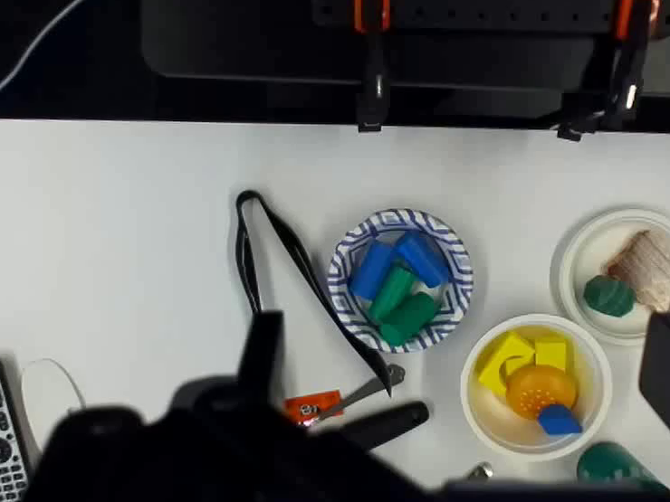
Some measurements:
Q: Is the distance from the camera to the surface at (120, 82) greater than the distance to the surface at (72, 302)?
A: yes
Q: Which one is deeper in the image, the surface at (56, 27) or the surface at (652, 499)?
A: the surface at (56, 27)
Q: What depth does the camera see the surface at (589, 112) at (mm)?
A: 572 mm
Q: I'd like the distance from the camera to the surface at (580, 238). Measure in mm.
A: 707 mm
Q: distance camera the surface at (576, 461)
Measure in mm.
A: 740 mm
